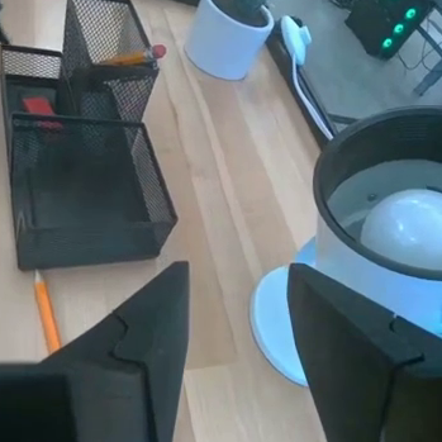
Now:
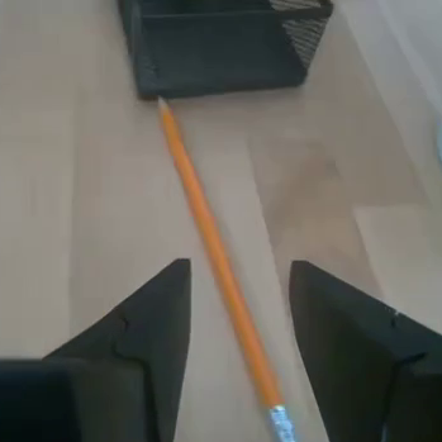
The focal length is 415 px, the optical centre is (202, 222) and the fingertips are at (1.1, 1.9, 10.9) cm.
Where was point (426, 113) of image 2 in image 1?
[246, 283]
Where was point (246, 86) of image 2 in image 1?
[110, 261]
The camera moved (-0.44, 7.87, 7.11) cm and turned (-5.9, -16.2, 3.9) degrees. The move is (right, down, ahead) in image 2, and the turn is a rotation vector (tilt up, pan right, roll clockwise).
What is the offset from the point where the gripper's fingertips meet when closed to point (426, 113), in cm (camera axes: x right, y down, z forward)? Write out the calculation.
In image 1: (246, 283)
Lens distortion: small
With the camera's turn undone = (246, 283) rotated by (5.9, 16.2, -3.9) degrees = (374, 235)
Shift in y = 235 − 113 = 122 px
Pixels from centre = 235 − 222 = 13 px
Depth = (focal length × move down − pixels from centre × move ahead) / shift = (415 × 7.87 − 13 × 7.11) / 122 = (3266.05 − 92.43) / 122 = 3173.62 / 122 = 26.0 cm
Right of the camera = (x − centre x) × depth / focal length = (426 − 202) × 26.0 / 415 = 14.0 cm
Down from the camera = (y − centre y) × depth / focal length = (113 − 222) × 26.0 / 415 = -6.8 cm
Offset = (right, down, depth) − fingertips = (14.0, -6.8, 26.0) − (1.1, 1.9, 10.9) = (12.9, -8.7, 15.1) cm
Between the fingers? no
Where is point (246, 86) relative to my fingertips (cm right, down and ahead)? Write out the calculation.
In image 1: (110, 261)
Lens distortion: small
With the camera's turn undone = (110, 261) rotated by (5.9, 16.2, -3.9) degrees = (230, 220)
Shift in y = 220 − 86 = 134 px
Pixels from centre = 220 − 222 = -2 px
Depth = (focal length × move down − pixels from centre × move ahead) / shift = (415 × 7.87 − (-2) × 7.11) / 134 = (3266.05 − (-14.22)) / 134 = 3280.27 / 134 = 24.5 cm
Right of the camera = (x − centre x) × depth / focal length = (246 − 202) × 24.5 / 415 = 2.6 cm
Down from the camera = (y − centre y) × depth / focal length = (86 − 222) × 24.5 / 415 = -8.0 cm
Offset = (right, down, depth) − fingertips = (2.6, -8.0, 24.5) − (1.1, 1.9, 10.9) = (1.5, -9.9, 13.6) cm
Between the fingers? no
